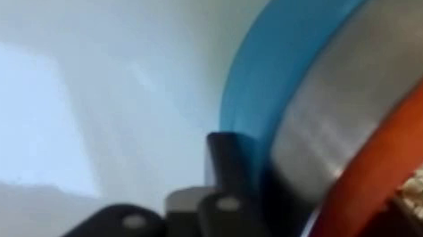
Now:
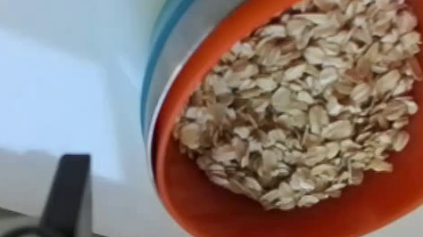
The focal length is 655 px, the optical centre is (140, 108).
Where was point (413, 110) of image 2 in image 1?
out of view
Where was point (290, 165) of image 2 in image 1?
hidden
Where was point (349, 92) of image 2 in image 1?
out of view
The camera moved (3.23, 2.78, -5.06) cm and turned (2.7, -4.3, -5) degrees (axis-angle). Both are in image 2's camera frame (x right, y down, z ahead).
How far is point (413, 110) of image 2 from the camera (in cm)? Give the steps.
Match in image 1: out of view, so can't triangulate
Depth: about 21.3 cm
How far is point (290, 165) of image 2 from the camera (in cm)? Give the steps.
Match in image 1: hidden, so can't triangulate
Depth: about 21.6 cm
